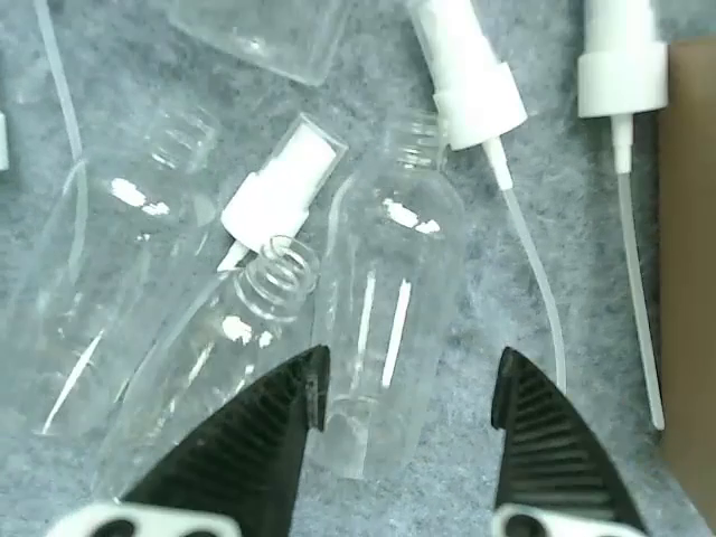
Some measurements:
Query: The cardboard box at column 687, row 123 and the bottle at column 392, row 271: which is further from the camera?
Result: Farther: the bottle
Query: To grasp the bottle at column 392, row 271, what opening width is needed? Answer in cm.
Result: roughly 4.7 cm
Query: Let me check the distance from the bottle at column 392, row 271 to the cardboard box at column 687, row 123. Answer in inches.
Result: Somewhere around 3.8 in.
